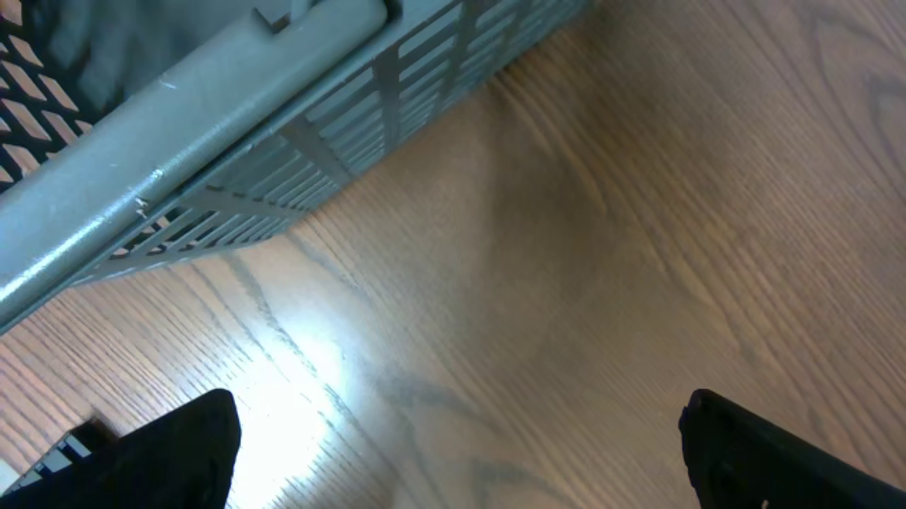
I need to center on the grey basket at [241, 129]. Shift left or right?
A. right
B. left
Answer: B
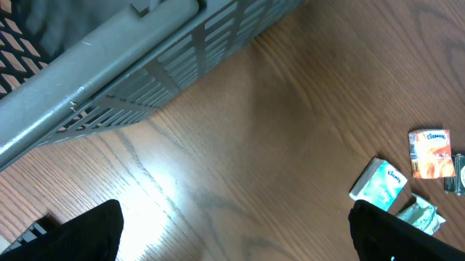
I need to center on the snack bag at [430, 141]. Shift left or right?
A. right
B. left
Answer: A
